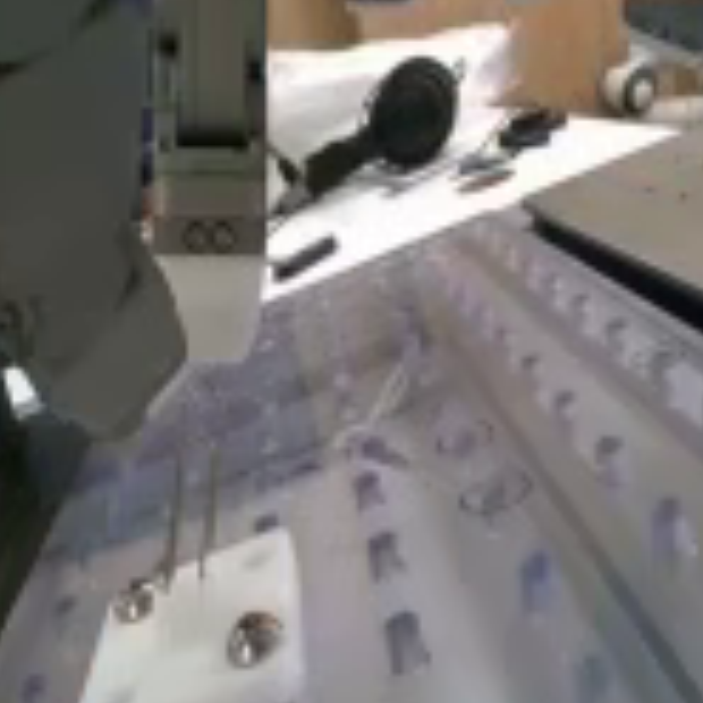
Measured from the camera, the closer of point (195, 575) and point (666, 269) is point (195, 575).
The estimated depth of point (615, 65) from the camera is 2575 millimeters.
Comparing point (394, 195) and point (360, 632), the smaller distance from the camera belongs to point (360, 632).
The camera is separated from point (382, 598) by 150 millimeters.
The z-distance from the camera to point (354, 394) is 237 millimeters.
